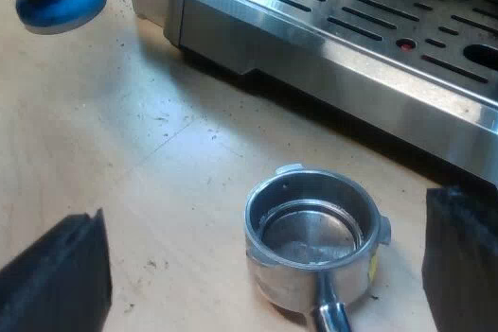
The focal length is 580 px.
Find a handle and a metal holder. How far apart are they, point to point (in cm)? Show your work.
Handle: pixel (328, 318), depth ≈ 23.6 cm
Metal holder: pixel (315, 228), depth ≈ 27.7 cm
Gap in the image plane ≈ 2.8 cm
Depth gap = 27.7 - 23.6 = 4.1 cm
Total distance = sqrt(gap in the image plane^2 + depth gap^2) = sqrt(2.8^2 + 4.1^2) = 5.0 cm
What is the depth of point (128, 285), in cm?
27.1
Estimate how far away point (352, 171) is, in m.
0.32
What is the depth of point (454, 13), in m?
0.34
